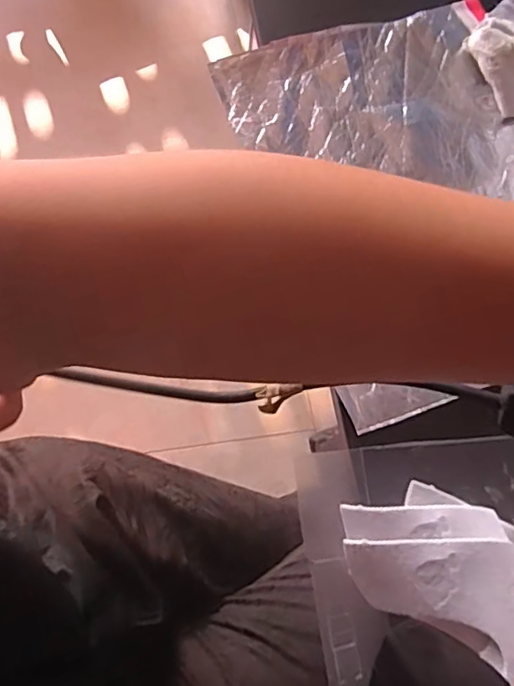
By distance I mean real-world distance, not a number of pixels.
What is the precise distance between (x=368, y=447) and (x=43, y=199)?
0.271 m

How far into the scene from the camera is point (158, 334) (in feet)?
0.507

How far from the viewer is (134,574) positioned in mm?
462

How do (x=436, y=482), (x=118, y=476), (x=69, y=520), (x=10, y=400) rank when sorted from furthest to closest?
(x=118, y=476) > (x=69, y=520) > (x=436, y=482) > (x=10, y=400)

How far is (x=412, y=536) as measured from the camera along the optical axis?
0.328 meters

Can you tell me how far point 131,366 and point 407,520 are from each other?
0.719 feet

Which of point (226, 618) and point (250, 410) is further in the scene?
point (250, 410)

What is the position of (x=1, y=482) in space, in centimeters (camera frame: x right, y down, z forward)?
(-19.4, 10.1, 43.3)

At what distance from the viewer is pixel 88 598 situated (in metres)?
0.394

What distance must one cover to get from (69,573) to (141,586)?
0.264 feet

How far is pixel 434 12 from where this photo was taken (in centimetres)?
44.4

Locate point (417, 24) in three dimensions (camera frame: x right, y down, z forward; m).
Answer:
(0.138, -0.273, 0.440)

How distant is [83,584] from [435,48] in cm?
48.5

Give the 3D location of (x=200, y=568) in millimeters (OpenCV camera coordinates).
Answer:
(-49, 176, 494)

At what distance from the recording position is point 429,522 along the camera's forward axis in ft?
1.091

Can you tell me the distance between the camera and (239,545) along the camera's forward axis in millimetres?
517

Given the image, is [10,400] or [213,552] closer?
[10,400]

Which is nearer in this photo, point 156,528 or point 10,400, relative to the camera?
point 10,400

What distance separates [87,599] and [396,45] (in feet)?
1.562

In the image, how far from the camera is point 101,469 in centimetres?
47.8

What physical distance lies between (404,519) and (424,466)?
3.7cm

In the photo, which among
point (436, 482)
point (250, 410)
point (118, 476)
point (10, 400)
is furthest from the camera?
point (250, 410)

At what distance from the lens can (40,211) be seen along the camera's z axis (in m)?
0.130
